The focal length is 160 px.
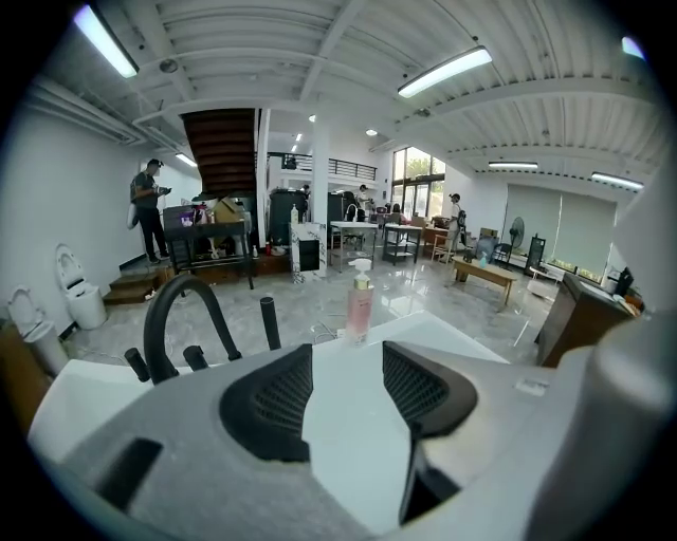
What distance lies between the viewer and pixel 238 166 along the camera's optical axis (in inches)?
108.45

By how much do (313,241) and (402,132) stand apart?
9.670ft

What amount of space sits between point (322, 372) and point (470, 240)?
5775mm

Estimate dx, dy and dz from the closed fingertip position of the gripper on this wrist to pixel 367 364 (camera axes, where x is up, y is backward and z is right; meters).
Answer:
(-0.242, -0.336, 0.065)

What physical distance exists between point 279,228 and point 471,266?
2897 millimetres

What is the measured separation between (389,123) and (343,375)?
380.1 centimetres

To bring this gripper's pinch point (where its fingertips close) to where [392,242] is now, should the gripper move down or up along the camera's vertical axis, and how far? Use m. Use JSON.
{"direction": "up", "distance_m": 0.594}

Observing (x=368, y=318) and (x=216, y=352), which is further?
(x=216, y=352)

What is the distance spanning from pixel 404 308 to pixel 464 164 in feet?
16.571

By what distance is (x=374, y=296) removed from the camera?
1.914 metres

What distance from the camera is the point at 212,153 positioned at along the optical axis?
7.137 ft

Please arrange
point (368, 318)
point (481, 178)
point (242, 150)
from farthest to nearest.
1. point (481, 178)
2. point (242, 150)
3. point (368, 318)

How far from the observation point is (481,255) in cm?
407.0

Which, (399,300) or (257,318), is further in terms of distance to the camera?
(399,300)

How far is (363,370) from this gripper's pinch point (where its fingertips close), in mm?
414

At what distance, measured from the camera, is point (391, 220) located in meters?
4.263

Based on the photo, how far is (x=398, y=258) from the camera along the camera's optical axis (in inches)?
144.32

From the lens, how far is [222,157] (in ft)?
7.872

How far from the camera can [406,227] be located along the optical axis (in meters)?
3.007

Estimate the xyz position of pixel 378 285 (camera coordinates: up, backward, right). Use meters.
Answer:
(-0.244, -2.200, 0.483)

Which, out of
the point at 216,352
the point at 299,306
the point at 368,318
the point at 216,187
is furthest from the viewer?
the point at 216,187

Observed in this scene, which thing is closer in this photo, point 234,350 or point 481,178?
point 234,350

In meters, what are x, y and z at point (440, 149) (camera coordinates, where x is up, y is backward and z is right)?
(2.971, -3.069, 2.409)

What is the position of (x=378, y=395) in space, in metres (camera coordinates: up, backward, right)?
(-0.339, -0.354, 0.091)

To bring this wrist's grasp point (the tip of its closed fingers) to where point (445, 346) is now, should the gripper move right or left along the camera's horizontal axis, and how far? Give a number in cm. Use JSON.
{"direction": "right", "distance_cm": 35.6}

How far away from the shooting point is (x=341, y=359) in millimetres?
411

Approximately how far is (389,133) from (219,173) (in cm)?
369.6
